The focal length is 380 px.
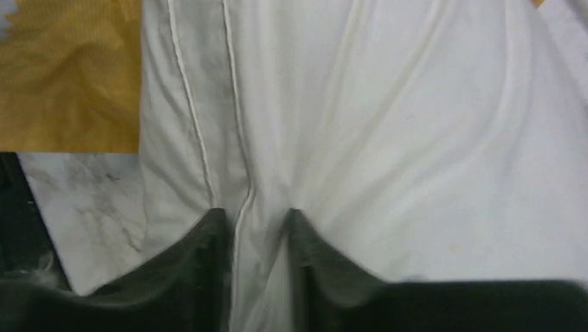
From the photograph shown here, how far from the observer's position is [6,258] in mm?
345

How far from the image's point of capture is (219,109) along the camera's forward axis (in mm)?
158

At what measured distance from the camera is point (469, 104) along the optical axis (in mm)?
203

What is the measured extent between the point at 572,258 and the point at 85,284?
0.387 m

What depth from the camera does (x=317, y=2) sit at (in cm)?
18.4

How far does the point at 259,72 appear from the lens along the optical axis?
0.166m

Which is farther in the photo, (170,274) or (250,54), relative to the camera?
(250,54)

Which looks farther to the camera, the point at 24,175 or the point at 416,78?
the point at 24,175

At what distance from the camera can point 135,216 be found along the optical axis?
37.6cm

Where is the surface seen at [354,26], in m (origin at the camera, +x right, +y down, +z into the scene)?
(0.030, -0.069, 0.189)

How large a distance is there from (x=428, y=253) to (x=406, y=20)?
0.389 feet

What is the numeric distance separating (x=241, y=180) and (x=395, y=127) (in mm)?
84

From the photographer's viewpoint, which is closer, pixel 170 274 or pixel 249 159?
pixel 170 274

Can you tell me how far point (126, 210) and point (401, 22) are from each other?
313mm

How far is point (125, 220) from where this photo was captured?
0.374 meters

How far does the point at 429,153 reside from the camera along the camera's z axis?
7.41 inches

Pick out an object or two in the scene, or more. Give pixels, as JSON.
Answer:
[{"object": "pillowcase", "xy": [32, 80]}]

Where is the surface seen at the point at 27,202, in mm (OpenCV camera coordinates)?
(-270, 37, 361)
